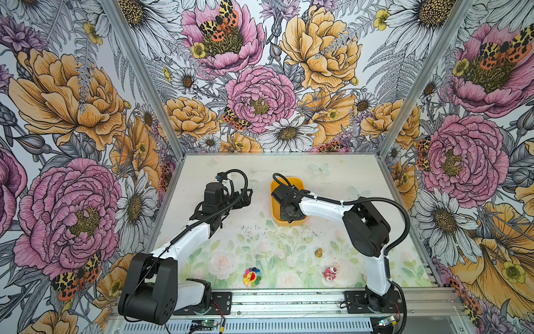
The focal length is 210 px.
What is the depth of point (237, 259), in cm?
85.5
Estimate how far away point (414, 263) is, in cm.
84.8
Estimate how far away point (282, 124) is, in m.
1.124
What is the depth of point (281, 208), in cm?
88.3
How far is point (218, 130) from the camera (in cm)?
115.2
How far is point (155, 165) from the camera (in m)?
1.026
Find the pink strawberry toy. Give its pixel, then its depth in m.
(330, 274), 0.776 m
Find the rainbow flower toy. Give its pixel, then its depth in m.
(252, 276), 0.800 m
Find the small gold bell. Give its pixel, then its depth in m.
(318, 253), 0.850 m
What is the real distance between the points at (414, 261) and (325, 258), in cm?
35.7
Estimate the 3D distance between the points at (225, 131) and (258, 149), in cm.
22.3
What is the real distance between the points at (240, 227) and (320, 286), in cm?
39.9
